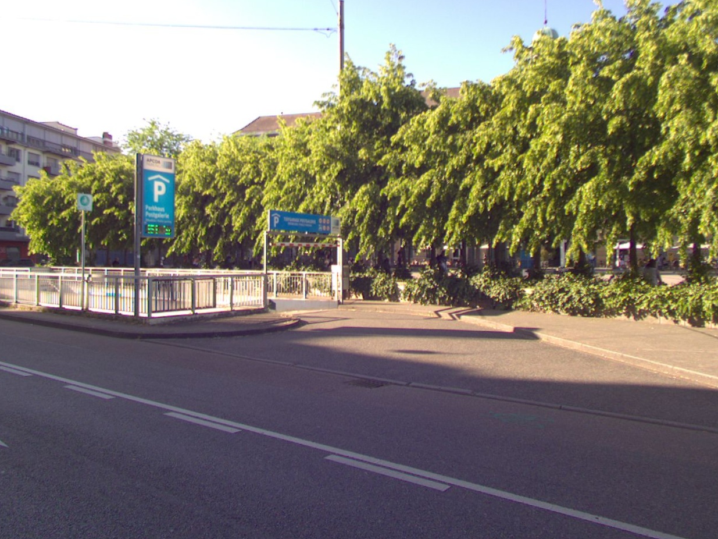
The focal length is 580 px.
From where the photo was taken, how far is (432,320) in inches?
613

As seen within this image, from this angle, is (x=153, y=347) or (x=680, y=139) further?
(x=680, y=139)

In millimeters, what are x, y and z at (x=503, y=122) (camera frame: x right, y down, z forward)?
(3886, -3881, 16259)

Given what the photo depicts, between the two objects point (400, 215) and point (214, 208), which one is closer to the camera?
point (400, 215)

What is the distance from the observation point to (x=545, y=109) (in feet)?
45.6

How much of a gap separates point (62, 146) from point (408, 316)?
71281 mm

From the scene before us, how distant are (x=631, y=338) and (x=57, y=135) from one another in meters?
76.9

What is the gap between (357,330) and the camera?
13008 mm

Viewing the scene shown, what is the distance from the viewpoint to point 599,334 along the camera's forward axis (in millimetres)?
11903

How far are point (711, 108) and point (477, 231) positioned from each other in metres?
6.37

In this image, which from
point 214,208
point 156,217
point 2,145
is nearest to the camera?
point 156,217

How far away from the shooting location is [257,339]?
38.6 ft

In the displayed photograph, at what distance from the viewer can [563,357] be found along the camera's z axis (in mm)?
9919

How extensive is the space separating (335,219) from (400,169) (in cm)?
266

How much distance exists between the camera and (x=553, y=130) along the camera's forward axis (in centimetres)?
1334

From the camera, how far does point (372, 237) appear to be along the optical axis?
65.3 feet

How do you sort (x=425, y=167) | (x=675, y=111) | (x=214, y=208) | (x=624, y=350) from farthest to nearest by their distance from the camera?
(x=214, y=208) → (x=425, y=167) → (x=675, y=111) → (x=624, y=350)

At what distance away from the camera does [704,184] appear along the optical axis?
12501mm

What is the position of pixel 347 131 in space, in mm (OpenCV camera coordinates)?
(-424, -4683, 20245)

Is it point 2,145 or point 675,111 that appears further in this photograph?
point 2,145

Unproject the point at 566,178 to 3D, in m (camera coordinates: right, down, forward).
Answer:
(5.00, -2.15, 14.84)

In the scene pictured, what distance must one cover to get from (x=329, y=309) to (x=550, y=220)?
7.56 metres

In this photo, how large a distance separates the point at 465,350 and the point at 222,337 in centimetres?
482
